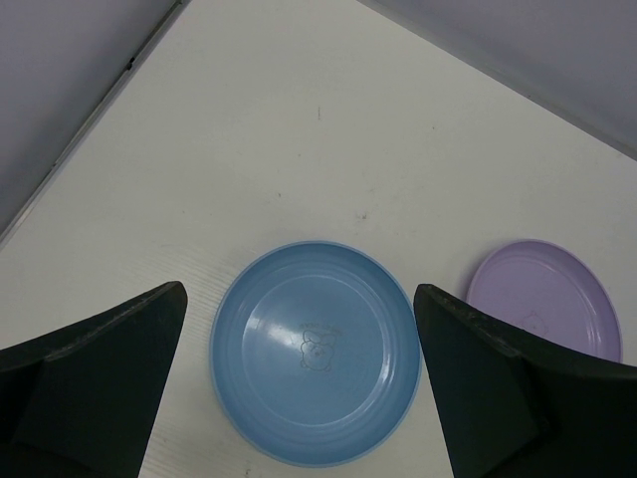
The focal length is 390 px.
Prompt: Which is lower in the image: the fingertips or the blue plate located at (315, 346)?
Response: the blue plate located at (315, 346)

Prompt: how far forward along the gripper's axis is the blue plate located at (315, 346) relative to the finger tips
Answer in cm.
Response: 7.9 cm

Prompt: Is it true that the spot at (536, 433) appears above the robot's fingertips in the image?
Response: no

